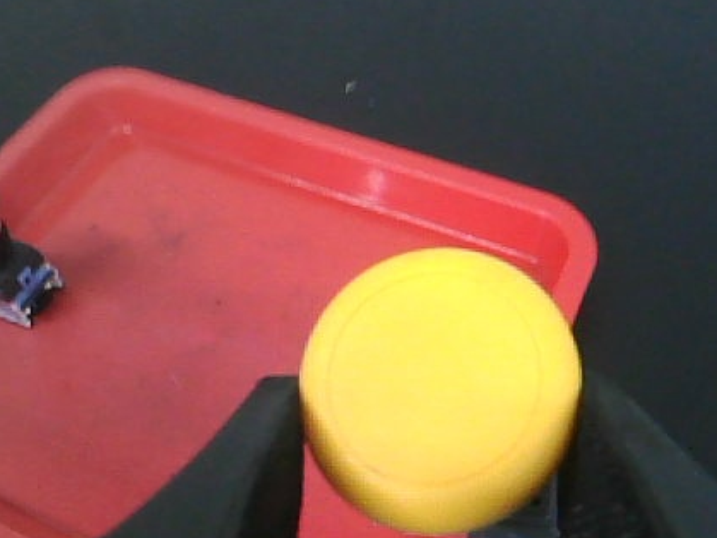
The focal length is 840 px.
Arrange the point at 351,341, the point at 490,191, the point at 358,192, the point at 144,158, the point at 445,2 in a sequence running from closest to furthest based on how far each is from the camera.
1. the point at 351,341
2. the point at 490,191
3. the point at 358,192
4. the point at 144,158
5. the point at 445,2

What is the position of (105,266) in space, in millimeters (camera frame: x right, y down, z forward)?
(-137, -2, 479)

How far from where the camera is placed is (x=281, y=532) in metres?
0.105

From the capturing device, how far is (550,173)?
1.593 feet

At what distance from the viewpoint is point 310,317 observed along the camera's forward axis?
44.6 centimetres

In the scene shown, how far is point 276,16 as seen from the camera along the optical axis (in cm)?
59.7

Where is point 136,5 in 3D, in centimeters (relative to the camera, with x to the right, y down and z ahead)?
(-15.9, -18.9, 61.9)

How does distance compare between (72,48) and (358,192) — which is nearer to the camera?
(358,192)

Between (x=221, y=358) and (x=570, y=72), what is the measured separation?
0.938 ft

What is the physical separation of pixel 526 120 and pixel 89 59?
29.9 cm

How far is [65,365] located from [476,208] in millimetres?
223

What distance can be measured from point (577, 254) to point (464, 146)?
124 millimetres

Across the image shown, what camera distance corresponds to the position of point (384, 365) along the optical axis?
0.370 ft

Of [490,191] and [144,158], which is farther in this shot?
[144,158]

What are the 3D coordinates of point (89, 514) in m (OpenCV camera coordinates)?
(-0.118, 0.108, 0.396)

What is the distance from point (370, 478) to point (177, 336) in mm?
370

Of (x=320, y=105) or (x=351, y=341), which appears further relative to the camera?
(x=320, y=105)

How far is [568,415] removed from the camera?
0.356ft

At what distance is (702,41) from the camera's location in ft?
1.780

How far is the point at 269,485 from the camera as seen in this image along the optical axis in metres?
0.097

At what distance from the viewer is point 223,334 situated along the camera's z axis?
44.6 cm

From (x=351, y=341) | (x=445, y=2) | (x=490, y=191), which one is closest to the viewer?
(x=351, y=341)

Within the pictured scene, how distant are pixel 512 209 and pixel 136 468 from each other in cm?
22.1
